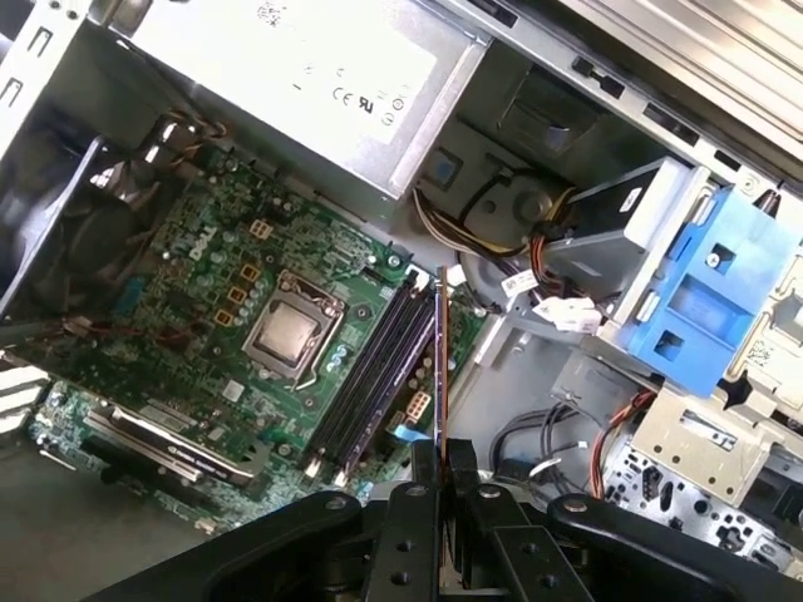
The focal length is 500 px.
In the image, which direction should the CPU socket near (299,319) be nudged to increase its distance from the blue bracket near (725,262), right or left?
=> Left.
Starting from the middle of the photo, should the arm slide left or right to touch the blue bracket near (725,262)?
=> Right.
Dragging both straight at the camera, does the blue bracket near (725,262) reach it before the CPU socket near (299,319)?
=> Yes.
